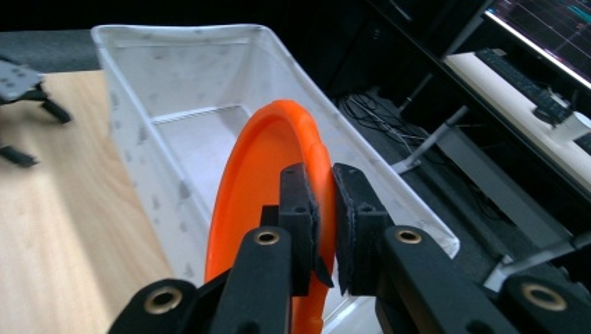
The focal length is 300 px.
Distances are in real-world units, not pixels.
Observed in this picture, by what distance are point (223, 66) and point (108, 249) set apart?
14.12 inches

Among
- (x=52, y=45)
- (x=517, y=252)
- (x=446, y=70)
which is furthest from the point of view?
(x=517, y=252)

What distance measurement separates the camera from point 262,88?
1.969 feet

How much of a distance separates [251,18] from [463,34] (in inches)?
45.53

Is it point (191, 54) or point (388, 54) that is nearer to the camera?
point (191, 54)

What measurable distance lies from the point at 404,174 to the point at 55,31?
204.6cm

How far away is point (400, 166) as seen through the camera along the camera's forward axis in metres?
1.823

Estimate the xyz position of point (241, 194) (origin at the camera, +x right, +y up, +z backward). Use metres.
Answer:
(-0.040, -0.021, -0.228)

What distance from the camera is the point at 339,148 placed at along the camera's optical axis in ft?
1.640

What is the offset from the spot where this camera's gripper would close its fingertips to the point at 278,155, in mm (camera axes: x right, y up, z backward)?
(-20, 14, -82)

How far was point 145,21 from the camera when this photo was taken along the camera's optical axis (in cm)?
155.6

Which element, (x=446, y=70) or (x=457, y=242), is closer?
(x=457, y=242)

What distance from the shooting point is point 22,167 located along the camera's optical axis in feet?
1.400

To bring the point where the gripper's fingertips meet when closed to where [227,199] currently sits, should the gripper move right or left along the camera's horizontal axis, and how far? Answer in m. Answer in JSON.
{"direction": "left", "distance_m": 0.061}

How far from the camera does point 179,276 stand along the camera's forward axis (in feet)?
1.281

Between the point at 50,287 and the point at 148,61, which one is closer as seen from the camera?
the point at 50,287

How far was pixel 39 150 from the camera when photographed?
17.77 inches

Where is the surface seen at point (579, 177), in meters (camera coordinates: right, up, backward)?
(0.856, -0.032, -0.907)

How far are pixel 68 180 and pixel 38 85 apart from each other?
0.493 ft

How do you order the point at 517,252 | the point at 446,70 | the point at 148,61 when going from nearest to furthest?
1. the point at 148,61
2. the point at 446,70
3. the point at 517,252

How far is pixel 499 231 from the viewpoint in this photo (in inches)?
73.69

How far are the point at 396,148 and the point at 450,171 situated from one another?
42.8 centimetres

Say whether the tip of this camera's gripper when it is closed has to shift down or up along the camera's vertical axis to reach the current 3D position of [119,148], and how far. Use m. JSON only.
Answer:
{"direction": "up", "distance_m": 0.035}

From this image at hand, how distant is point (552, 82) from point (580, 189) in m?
0.776

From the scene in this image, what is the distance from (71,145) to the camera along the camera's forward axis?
0.474 meters

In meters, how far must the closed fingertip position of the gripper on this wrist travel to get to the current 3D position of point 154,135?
0.250

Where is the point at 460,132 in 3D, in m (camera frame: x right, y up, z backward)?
(0.870, 0.178, -1.584)
